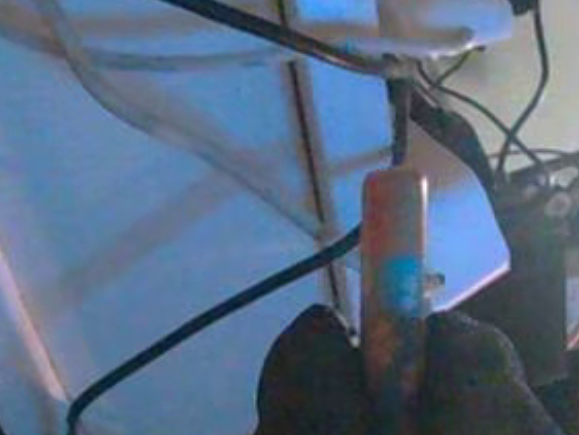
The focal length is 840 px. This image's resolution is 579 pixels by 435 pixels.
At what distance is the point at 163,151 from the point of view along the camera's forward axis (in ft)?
1.281

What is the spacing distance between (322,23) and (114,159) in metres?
0.112

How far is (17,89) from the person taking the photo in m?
0.368

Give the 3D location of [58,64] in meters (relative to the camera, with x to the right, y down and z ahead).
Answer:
(-0.095, -0.062, 0.364)

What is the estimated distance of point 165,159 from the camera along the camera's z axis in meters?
0.392

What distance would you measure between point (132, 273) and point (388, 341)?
35.0 cm

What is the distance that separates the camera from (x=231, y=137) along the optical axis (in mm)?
389

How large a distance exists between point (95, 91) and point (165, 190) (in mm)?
62

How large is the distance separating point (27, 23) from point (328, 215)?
0.506 ft

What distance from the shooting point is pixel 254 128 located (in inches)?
15.31

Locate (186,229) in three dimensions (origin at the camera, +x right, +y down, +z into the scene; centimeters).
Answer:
(-4.9, 0.7, 41.3)

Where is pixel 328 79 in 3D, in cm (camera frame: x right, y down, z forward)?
(1.8, -5.9, 37.3)

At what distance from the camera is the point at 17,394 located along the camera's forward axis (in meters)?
0.434

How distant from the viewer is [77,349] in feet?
1.458

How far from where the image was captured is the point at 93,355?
0.448m

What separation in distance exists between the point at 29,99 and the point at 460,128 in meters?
0.196

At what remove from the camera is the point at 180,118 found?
0.381 meters

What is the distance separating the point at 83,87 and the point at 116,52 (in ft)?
0.070
